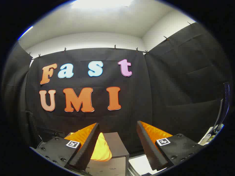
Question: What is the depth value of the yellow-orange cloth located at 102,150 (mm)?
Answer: 335

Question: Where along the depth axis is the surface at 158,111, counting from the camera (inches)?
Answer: 43.0

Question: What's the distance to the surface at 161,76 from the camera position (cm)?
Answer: 109.2

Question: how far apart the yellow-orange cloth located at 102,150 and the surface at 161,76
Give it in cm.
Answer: 125.6

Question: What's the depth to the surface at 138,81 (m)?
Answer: 1.268

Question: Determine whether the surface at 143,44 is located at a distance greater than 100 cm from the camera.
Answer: yep

